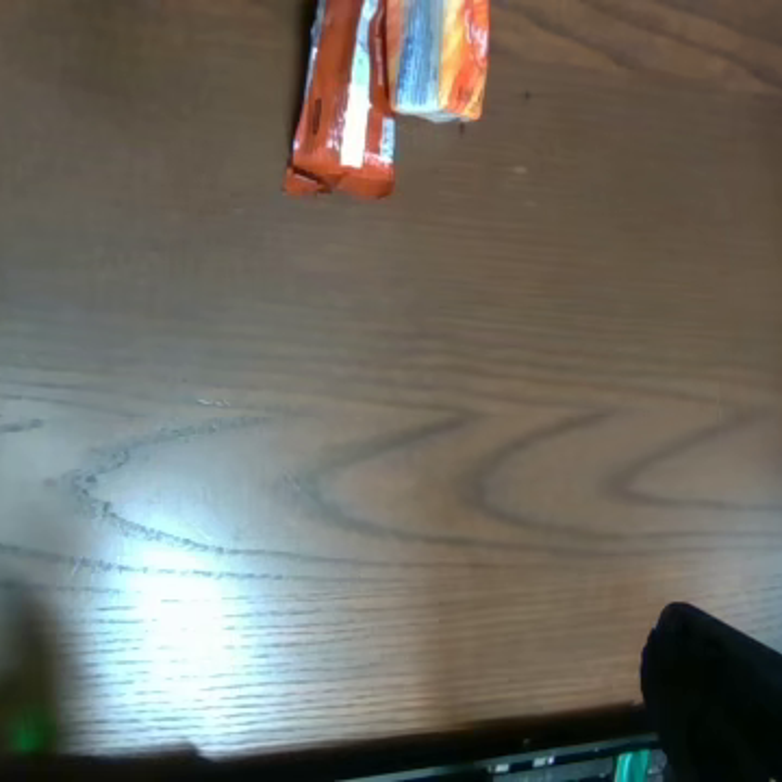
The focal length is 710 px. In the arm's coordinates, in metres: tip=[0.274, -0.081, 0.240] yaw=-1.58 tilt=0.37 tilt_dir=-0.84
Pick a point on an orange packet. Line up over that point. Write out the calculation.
Orange packet: pixel (346, 131)
Going straight down, the gripper lands at: (154, 354)
Gap right in the image ≈ 0.082 m
Gap up in the image ≈ 0.101 m
Image right, in the arm's axes = (cos(yaw), sin(yaw)) = (cos(-1.58), sin(-1.58)) = (-0.009, -1.000)
Image up, in the arm's axes = (-sin(yaw), cos(yaw)) = (1.000, -0.009)
Move = gap right × image right + gap up × image up = 0.082 × (-0.009, -1.000) + 0.101 × (1.000, -0.009) = (0.100, -0.083) m
Goal = tip + move = (0.274, -0.081) + (0.100, -0.083) = (0.374, -0.164) m
Distance to move = √(0.100² + (-0.083)²) = 0.130 m
Lined up before moving (within 0.02 m)? 0.130 ≥ 0.02, so no
